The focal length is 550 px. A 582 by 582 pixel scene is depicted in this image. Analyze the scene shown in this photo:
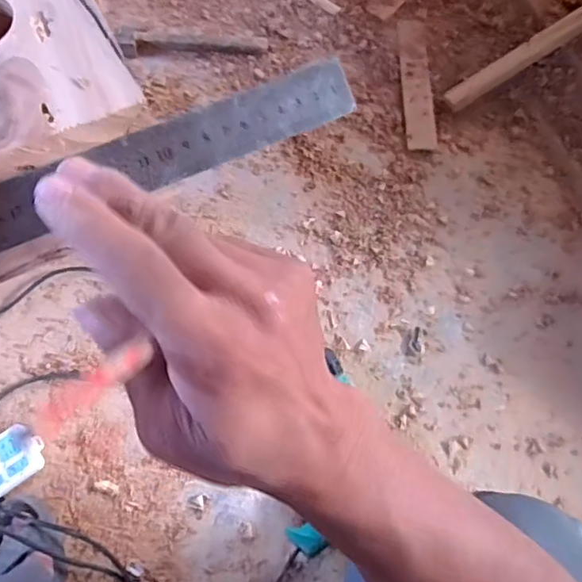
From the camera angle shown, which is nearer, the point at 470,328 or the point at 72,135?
the point at 72,135

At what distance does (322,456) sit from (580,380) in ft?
2.778

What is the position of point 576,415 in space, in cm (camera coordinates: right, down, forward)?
(44.6, 19.3, 93.0)

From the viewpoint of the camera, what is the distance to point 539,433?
0.919 meters

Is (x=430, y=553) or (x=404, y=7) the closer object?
(x=430, y=553)

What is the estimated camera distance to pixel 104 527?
81.8 cm

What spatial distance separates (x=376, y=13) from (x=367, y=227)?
0.559 metres

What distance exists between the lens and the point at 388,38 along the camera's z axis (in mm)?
1200

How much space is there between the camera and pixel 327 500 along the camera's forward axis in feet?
0.801

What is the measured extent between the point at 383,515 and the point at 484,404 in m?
0.727

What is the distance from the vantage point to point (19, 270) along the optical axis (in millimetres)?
238

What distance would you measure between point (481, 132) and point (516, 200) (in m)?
0.162

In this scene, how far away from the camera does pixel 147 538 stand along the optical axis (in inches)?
32.37

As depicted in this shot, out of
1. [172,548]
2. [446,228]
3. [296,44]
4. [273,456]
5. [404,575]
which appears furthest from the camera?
[296,44]

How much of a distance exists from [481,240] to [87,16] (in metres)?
0.911

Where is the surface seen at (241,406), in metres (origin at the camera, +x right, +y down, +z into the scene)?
(-0.018, 0.041, 0.200)

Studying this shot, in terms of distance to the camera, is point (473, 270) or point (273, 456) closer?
point (273, 456)

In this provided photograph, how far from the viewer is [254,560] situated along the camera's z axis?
2.716ft

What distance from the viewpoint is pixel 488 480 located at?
0.885 meters

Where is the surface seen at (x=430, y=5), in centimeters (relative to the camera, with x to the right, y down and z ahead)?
(31.1, -64.3, 123.5)

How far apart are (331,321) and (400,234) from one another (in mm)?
218

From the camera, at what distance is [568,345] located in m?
0.985

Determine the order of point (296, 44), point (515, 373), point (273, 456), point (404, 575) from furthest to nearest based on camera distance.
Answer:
point (296, 44)
point (515, 373)
point (404, 575)
point (273, 456)
